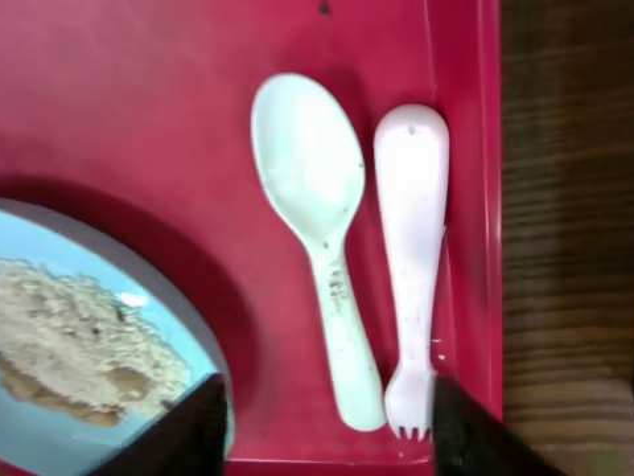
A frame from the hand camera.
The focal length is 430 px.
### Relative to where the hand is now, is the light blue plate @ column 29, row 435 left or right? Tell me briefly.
Left, no doubt.

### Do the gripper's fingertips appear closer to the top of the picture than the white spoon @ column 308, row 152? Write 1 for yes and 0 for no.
0.

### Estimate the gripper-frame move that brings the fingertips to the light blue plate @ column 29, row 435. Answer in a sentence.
It's 17.7 centimetres to the left, 13.9 centimetres down and 10.5 centimetres forward.

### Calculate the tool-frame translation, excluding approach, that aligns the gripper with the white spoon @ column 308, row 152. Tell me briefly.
Go 0.7 centimetres to the left and 4.0 centimetres up.

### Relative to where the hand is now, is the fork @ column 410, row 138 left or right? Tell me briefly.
Right, no doubt.

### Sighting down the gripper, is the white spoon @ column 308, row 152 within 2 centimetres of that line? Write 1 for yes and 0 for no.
0

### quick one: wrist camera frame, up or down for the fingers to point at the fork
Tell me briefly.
The gripper should go up.

